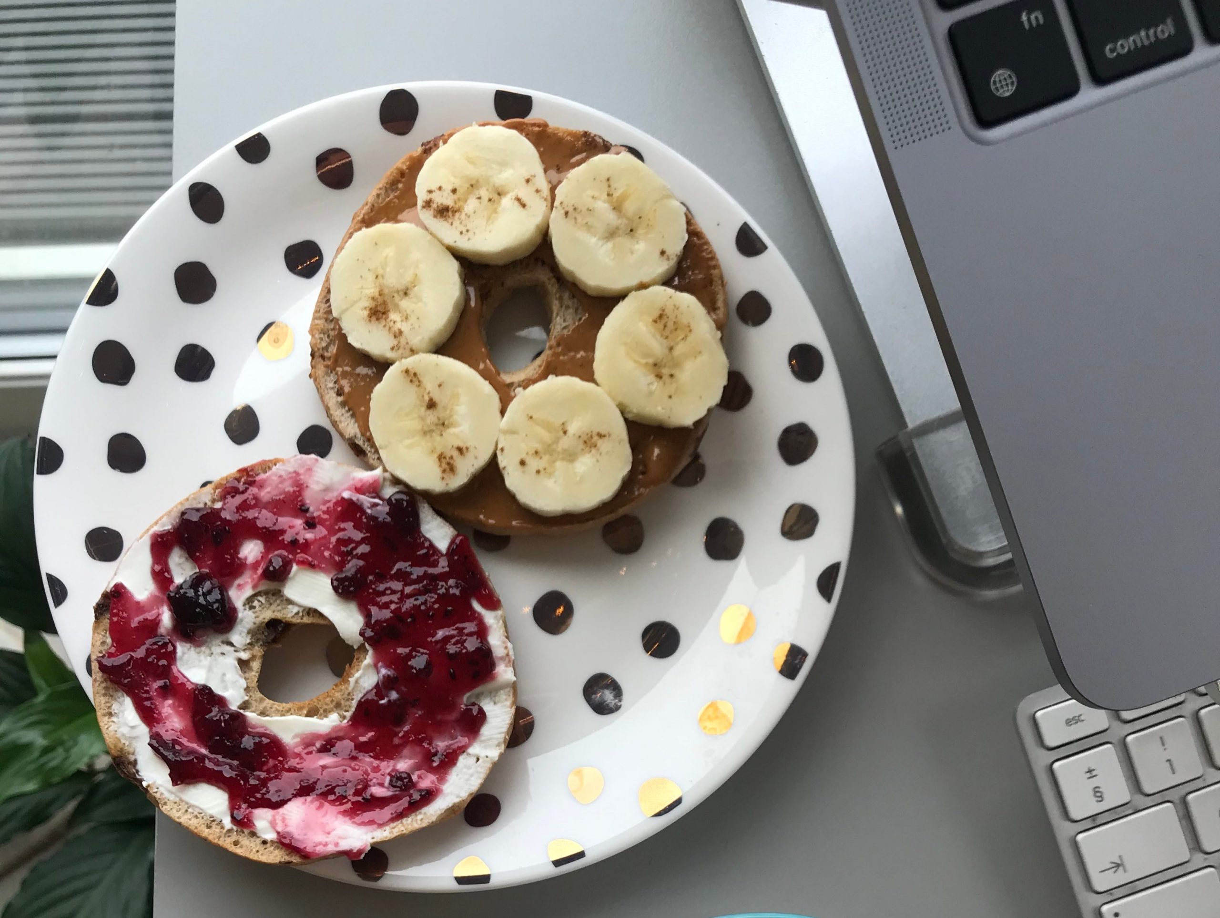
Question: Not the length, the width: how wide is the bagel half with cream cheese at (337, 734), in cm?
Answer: about 10.2 centimeters

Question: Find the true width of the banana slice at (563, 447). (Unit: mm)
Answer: about 33 millimeters

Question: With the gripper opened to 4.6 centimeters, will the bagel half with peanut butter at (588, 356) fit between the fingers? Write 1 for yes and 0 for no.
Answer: 0

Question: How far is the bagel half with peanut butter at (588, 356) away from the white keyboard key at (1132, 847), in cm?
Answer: about 17.3 centimeters

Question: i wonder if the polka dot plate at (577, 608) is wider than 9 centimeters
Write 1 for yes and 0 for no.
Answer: 1

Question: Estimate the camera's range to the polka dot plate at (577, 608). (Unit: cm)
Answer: about 30.4 centimeters

